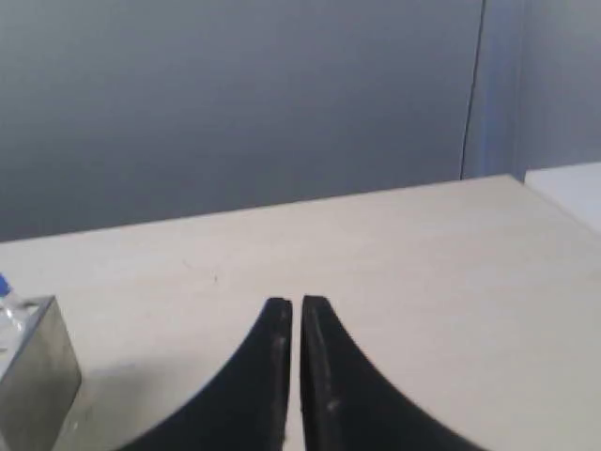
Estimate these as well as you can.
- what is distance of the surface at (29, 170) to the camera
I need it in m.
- It's about 0.863 m away.
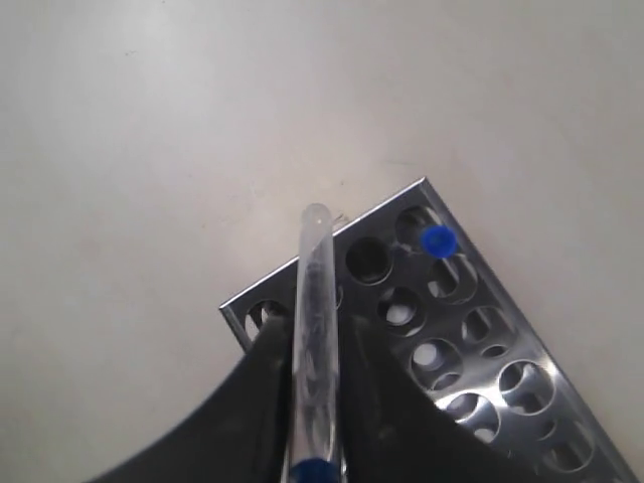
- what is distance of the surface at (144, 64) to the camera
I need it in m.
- It's about 0.327 m away.
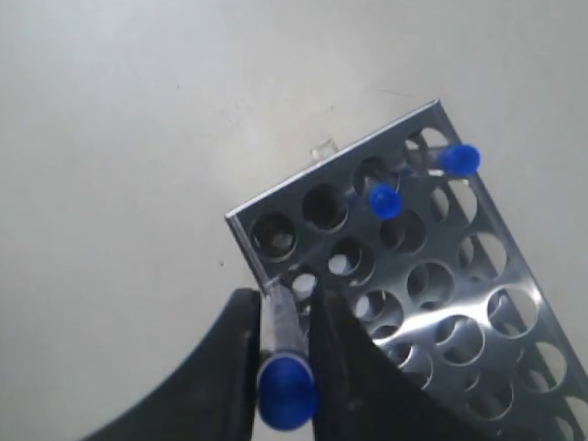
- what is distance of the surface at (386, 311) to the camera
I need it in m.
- It's about 0.227 m away.
